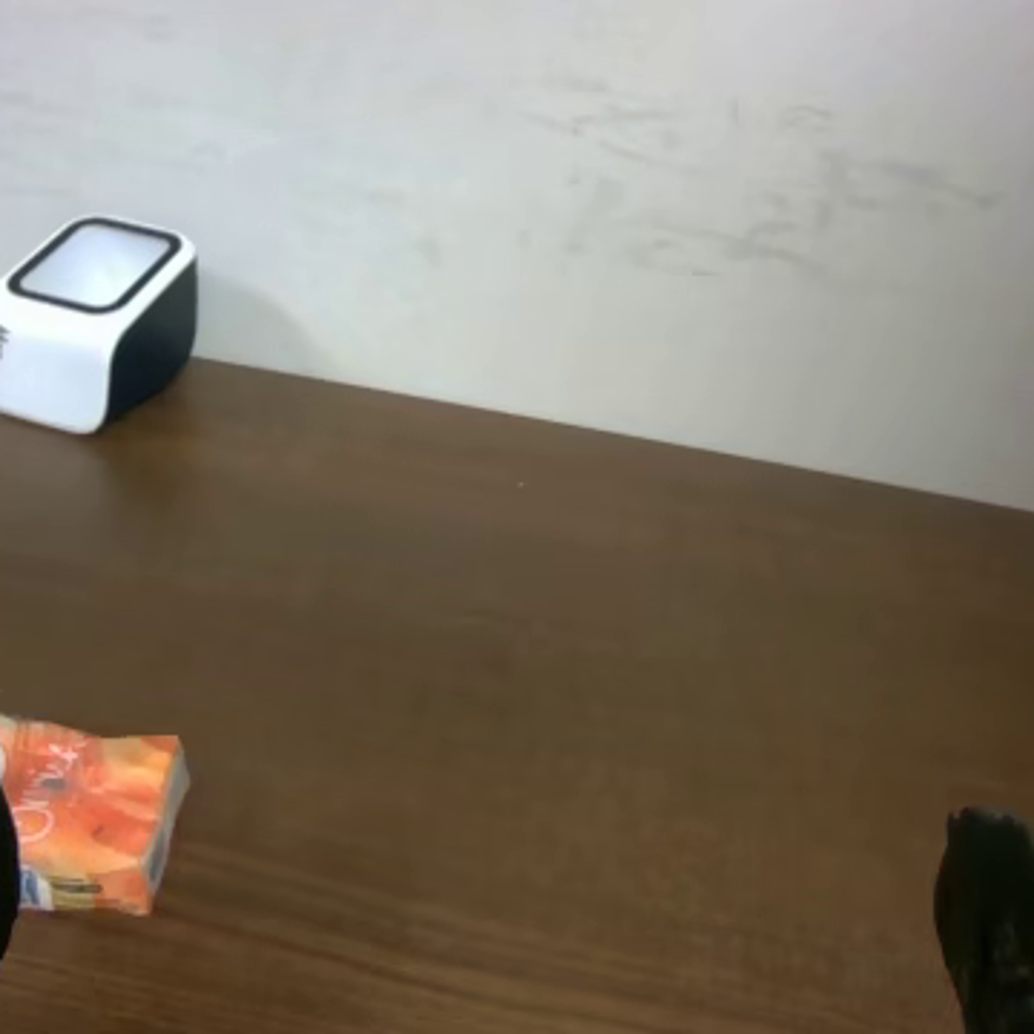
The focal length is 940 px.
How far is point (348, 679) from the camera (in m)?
0.38
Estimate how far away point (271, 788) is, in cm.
32.0
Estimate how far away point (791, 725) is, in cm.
38.8
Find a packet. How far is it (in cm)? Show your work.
Position in the image: (96, 788)
Opposite edges: (26, 904), (51, 725)
Span in pixels = sqrt((51 - 26)**2 + (904 - 725)**2) = 181 px
Physical span ~ 5.3 cm
Depth = focal length * physical span / span in pixels = 940 * 5.3 / 181 = 27.5 cm
